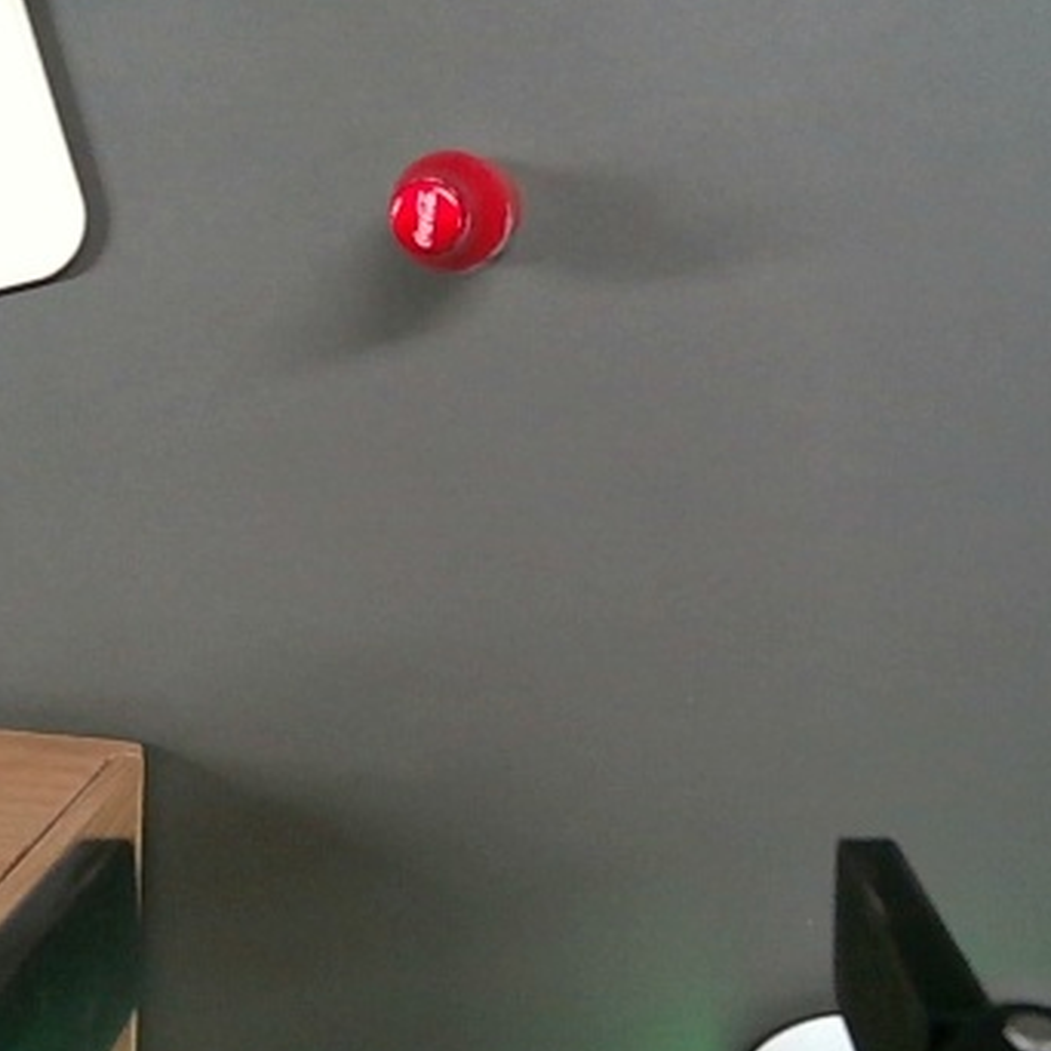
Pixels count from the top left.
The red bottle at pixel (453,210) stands 18.9 centimeters high.
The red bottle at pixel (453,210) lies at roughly 42.7 centimeters from the camera.
